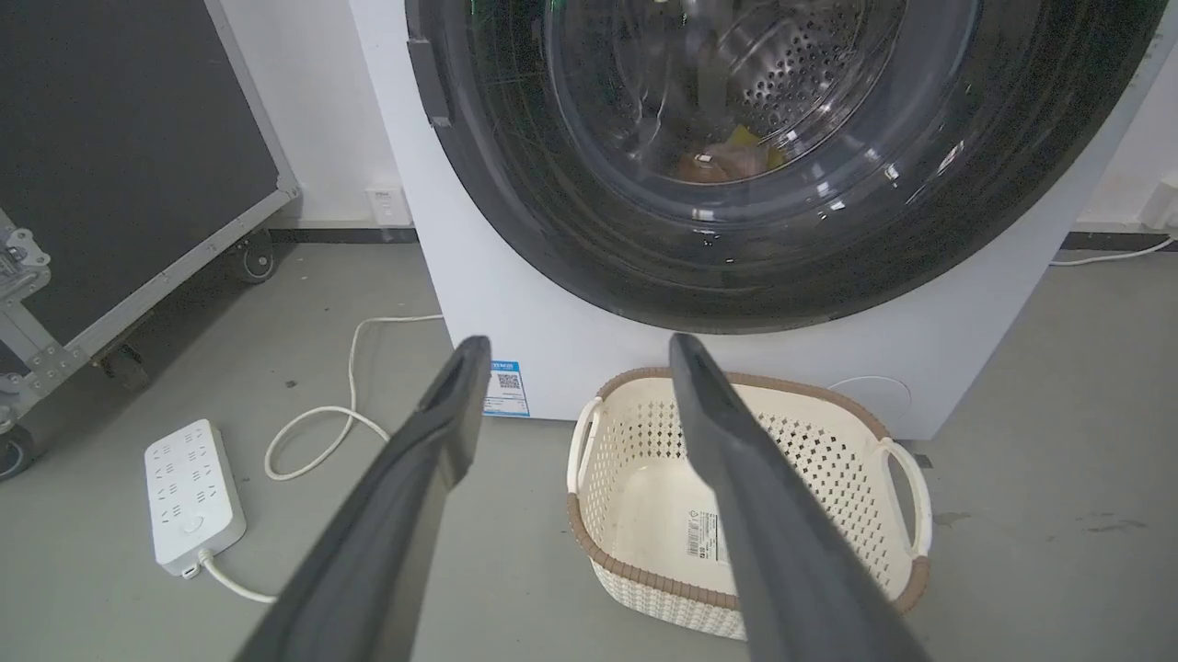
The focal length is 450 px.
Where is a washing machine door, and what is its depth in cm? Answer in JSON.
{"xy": [571, 248], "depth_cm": 41.5}
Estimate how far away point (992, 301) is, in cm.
42.7
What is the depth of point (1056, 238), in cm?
37.8
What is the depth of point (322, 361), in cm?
82.8
